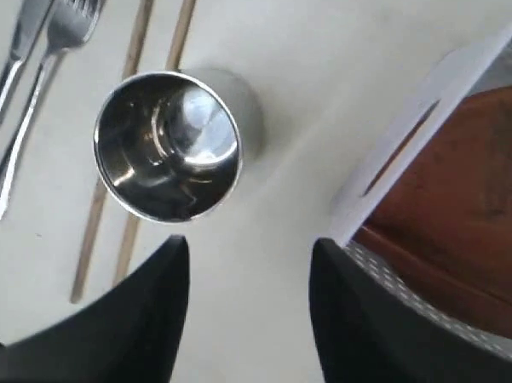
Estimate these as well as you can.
Align with the cup at <168, 144>: left or right? Answer: left
how far till the fingertips are even with the cup at <168, 144>
Report lengths in inches. Just the number. Answer: 5.7
